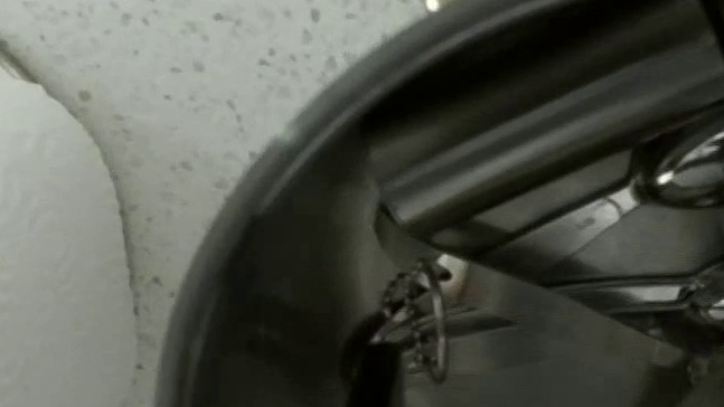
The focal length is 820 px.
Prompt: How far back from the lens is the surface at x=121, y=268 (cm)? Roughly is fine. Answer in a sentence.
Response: It's roughly 23 cm from the lens.

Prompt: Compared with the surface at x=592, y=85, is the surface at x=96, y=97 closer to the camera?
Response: nope

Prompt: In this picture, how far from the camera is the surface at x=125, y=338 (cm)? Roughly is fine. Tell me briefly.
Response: Looks like 24 cm.

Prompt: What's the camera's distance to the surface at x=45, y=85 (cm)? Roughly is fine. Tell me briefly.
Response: Approximately 23 cm.

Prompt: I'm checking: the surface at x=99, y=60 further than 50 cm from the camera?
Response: nope

